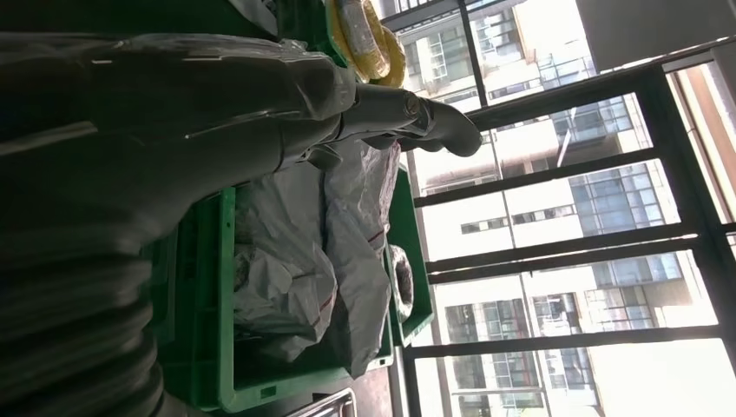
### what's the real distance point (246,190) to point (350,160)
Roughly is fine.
approximately 0.14m

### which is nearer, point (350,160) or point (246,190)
point (246,190)

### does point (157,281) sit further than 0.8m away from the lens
nope

